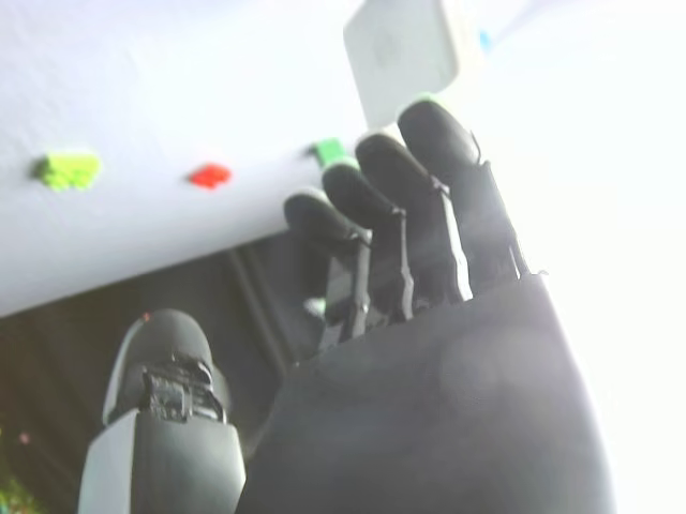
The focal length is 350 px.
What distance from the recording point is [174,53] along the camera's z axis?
21.2 cm

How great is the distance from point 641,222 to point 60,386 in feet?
3.117

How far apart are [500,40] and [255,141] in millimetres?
306

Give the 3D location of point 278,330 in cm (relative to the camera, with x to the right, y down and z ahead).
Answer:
(-21.6, 16.2, 88.5)

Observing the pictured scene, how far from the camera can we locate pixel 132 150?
28.1 cm

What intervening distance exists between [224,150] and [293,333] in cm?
62.5

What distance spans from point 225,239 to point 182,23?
0.546 m

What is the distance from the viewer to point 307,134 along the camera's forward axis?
16.56 inches

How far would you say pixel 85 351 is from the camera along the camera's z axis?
0.582 meters

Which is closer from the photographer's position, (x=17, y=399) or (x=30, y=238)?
(x=30, y=238)

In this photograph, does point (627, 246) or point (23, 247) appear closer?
point (23, 247)

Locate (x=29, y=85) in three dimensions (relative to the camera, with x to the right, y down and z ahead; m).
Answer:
(-0.179, -0.098, 0.181)

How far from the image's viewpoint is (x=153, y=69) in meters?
0.216

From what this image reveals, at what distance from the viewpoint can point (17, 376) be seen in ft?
1.688

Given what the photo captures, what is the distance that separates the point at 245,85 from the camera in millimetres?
276

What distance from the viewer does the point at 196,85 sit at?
0.248 meters

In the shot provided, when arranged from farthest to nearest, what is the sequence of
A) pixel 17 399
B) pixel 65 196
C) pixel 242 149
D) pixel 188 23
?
1. pixel 17 399
2. pixel 242 149
3. pixel 65 196
4. pixel 188 23

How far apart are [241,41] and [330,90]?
0.131 m

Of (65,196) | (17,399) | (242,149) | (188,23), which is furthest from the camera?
(17,399)

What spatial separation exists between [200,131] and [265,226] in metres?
0.467

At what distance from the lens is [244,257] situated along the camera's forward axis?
0.838m

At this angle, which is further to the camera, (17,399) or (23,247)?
(17,399)

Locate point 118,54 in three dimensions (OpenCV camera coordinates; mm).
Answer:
(-138, -120, 192)
